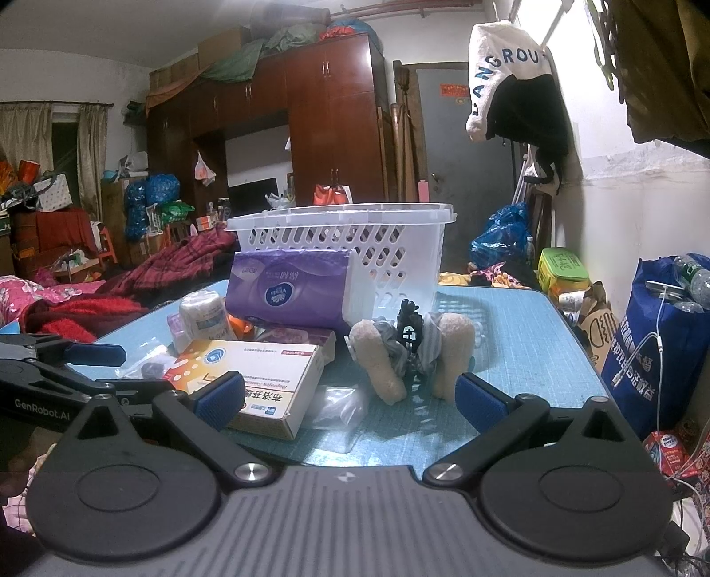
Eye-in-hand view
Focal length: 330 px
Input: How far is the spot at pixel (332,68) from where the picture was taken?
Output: 7.4 feet
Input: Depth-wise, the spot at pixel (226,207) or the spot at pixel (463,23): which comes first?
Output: the spot at pixel (463,23)
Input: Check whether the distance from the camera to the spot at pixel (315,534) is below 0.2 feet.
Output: yep
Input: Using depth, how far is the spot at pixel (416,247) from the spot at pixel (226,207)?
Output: 10.9 feet
